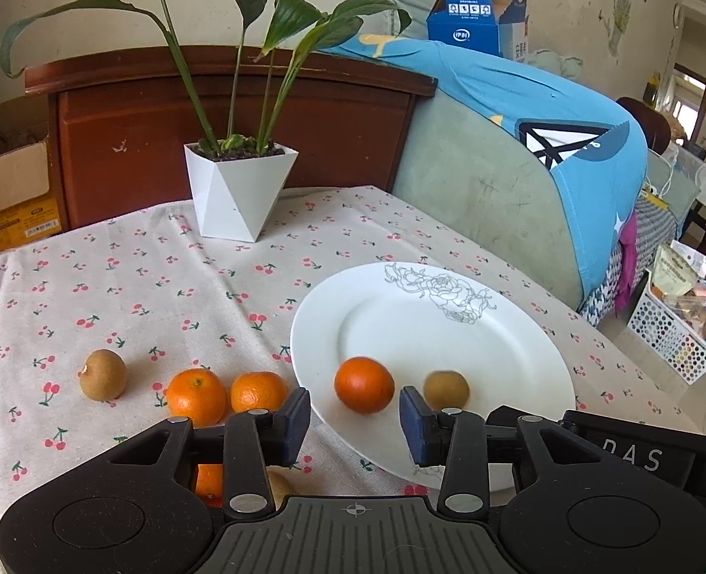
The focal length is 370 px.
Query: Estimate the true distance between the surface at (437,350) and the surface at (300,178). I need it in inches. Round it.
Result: about 12 in
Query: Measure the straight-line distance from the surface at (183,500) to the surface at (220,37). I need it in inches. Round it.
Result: about 31 in
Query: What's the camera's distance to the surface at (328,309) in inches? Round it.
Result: about 10 in
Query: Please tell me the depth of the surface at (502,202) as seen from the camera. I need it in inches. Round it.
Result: about 17 in
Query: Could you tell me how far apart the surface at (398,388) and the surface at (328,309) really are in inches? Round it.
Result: about 3 in
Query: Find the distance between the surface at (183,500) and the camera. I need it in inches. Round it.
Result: about 2 in
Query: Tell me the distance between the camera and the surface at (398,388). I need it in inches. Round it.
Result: about 9 in
